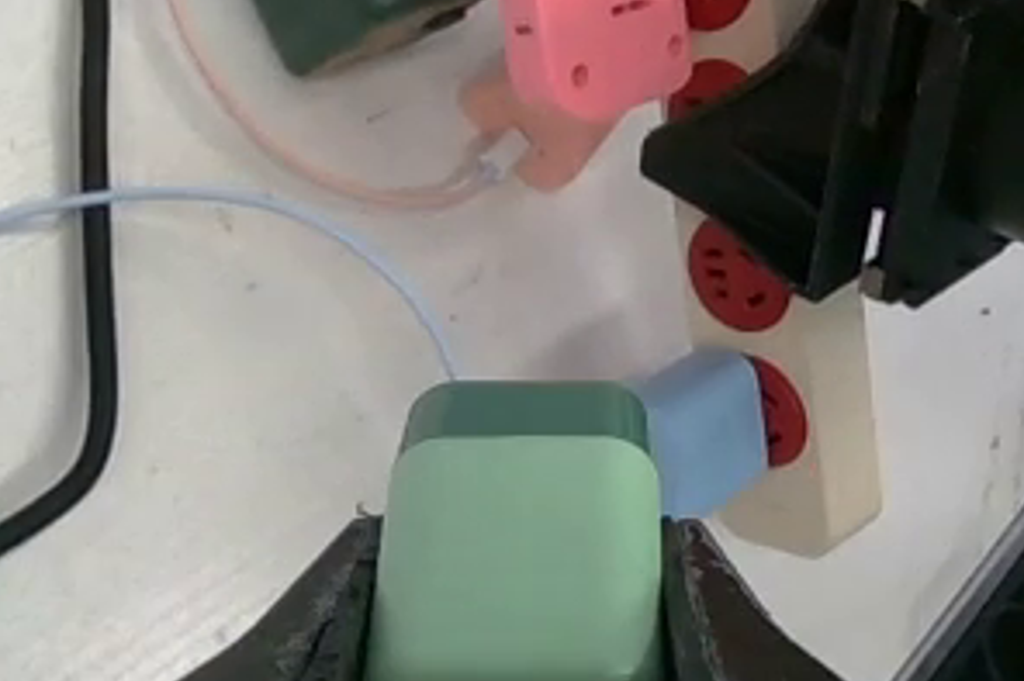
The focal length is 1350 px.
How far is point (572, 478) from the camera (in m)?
0.126
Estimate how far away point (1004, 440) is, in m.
0.586
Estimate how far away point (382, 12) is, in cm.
36.0
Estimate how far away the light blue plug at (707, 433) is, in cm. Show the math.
Real span ≈ 4.5 cm
Edge pixels: (688, 352), (724, 504)
Span in the image = sqrt((724 - 688)^2 + (504 - 352)^2) = 156 px
Distance from the camera = focal length * real span / span in the image = 1350 * 4.5 / 156 = 38.9 cm
